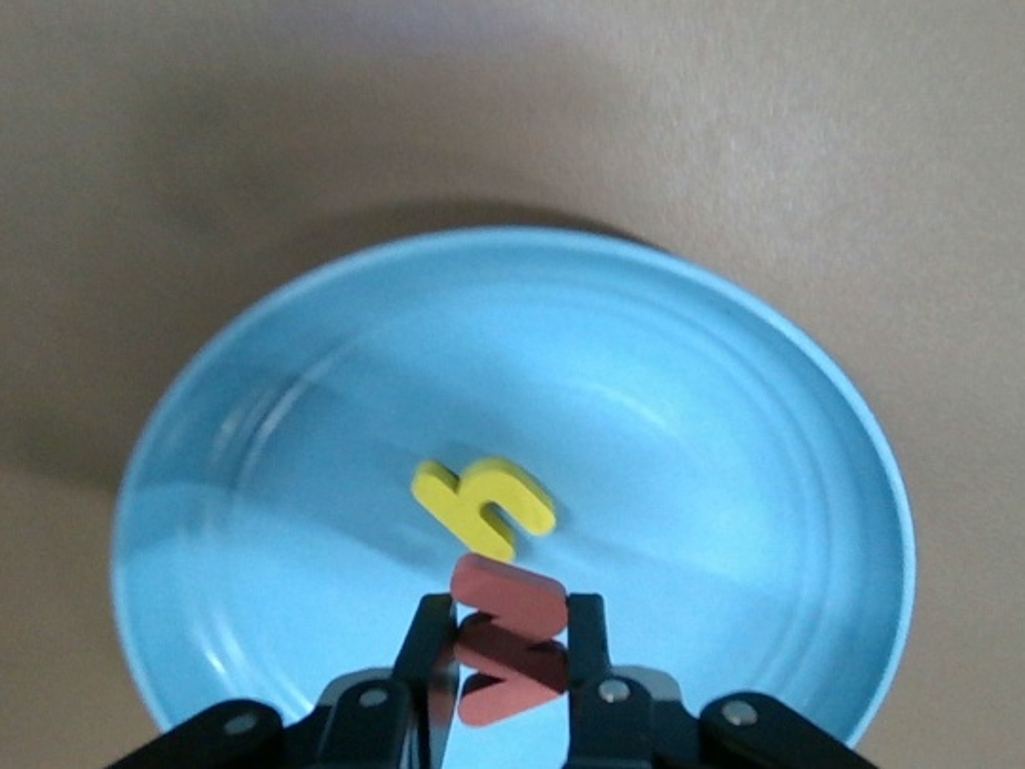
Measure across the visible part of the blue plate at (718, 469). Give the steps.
Actual size ≈ 17.8 cm
Edges: (128, 472), (902, 491)
Apparent size = √((902 − 128)² + (491 − 472)²) = 774 px
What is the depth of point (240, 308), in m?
0.18
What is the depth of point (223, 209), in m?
0.17
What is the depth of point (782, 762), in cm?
9.8
